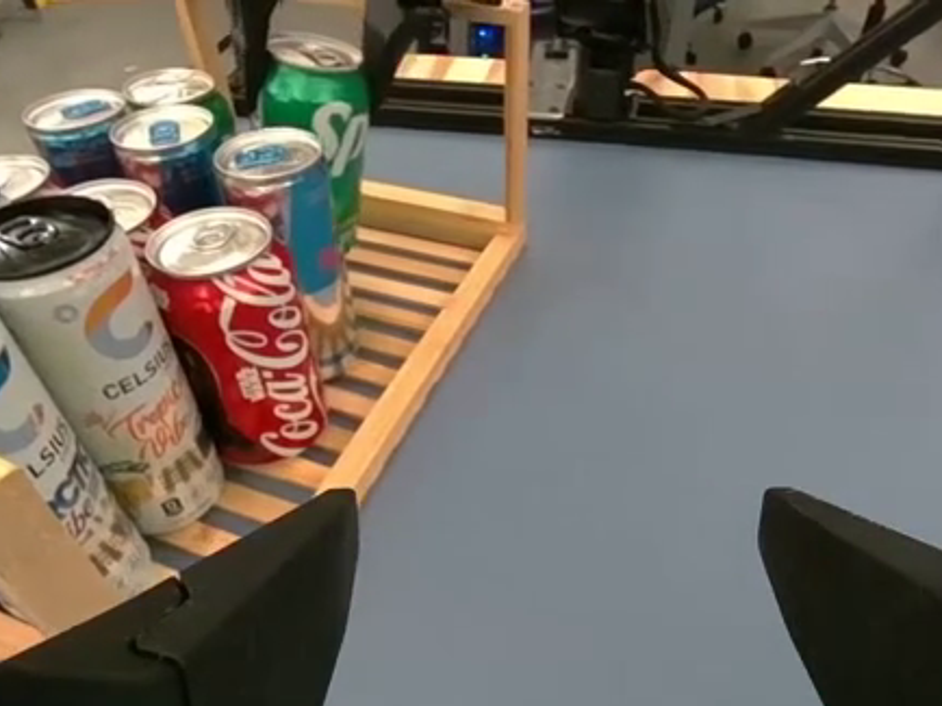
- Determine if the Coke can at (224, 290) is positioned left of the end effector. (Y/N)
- Y
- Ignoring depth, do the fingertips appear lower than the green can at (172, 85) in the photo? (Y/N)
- Y.
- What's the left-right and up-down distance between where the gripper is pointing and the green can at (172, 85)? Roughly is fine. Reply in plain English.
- For the TCP to aim directly at the green can at (172, 85), the required in-plane correction is 0.20 m left and 0.09 m up.
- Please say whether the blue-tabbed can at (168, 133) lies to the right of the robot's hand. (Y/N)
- N
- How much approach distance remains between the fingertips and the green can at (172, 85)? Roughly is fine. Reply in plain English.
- Along where the gripper points, the separation between its tips and the green can at (172, 85) is 0.35 m.
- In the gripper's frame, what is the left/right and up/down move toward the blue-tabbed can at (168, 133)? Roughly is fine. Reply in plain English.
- The in-plane displacement from the gripper axis to the blue-tabbed can at (168, 133) amounts to 0.18 m left and 0.06 m up.
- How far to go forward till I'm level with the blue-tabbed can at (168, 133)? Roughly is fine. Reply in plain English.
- The forward offset of the blue-tabbed can at (168, 133) from the gripper's fingertips along the tool axis is 0.28 m.
